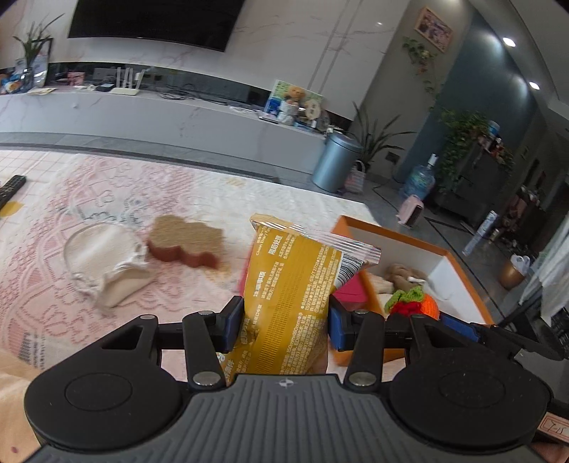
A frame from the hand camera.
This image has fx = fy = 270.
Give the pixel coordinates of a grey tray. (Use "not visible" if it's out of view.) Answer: not visible
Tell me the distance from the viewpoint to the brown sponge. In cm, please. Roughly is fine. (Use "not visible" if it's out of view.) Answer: 37 centimeters
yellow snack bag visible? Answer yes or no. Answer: yes
